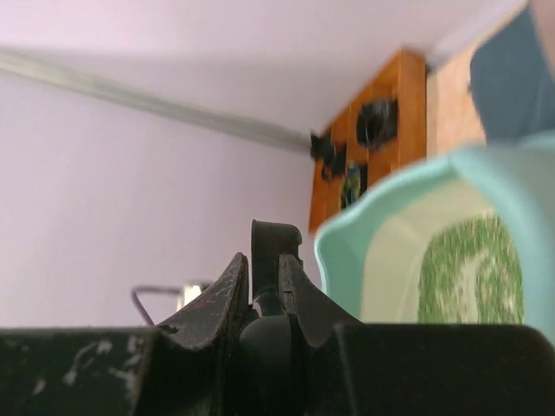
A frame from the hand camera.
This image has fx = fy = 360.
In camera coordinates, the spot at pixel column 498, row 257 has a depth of 15.2 inches.
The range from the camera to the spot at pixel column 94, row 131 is 31.3 inches.
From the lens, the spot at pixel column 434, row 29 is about 21.6 inches away.
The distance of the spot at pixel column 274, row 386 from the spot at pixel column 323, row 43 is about 24.9 inches.
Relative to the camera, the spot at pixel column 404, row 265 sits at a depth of 19.3 inches.
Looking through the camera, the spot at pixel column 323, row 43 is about 24.1 inches away.
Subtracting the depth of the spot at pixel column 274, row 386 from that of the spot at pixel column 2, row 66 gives 26.5 inches.
